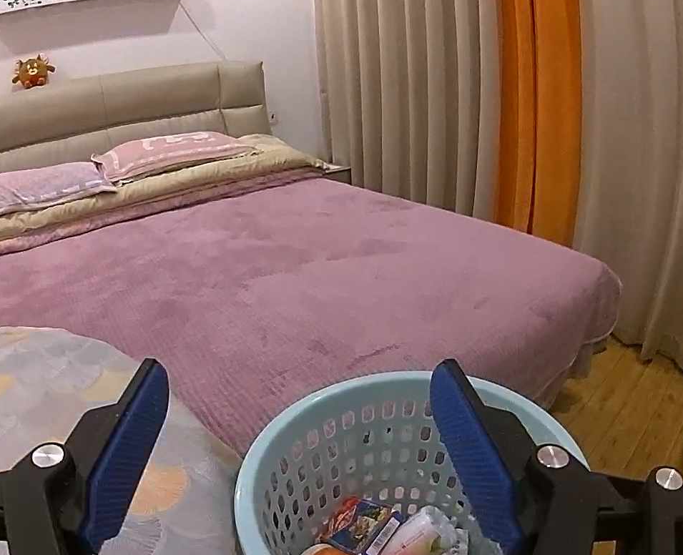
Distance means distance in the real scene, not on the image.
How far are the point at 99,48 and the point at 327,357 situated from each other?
214.6 centimetres

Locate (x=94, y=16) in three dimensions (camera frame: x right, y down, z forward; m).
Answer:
(-1.282, -1.377, 1.763)

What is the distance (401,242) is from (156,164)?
1085 millimetres

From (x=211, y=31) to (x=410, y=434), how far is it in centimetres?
251.3

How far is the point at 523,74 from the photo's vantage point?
1.556 meters

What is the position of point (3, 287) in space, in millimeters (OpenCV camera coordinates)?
(-965, 41, 999)

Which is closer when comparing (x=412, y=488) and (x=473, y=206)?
(x=412, y=488)

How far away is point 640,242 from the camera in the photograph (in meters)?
1.398

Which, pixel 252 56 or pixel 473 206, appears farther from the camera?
pixel 252 56

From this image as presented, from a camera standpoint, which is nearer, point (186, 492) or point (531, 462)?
point (531, 462)

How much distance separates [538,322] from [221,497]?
30.63 inches

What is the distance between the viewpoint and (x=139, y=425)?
0.298 ft

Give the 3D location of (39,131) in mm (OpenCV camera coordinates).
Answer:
(-1436, -693, 1674)

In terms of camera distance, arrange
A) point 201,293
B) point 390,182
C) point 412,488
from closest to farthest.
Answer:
point 412,488 → point 201,293 → point 390,182

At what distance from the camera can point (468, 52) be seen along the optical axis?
1729 millimetres

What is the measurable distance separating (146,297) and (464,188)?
5.086ft

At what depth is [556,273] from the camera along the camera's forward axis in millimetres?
1015

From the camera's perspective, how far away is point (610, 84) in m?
1.294

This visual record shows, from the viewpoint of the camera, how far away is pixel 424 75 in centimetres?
199.4

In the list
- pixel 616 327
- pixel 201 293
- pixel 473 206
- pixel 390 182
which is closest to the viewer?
pixel 201 293

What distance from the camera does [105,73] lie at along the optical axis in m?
1.924

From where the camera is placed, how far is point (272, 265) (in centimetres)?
109.4

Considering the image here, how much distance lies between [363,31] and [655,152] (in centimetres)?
162.8
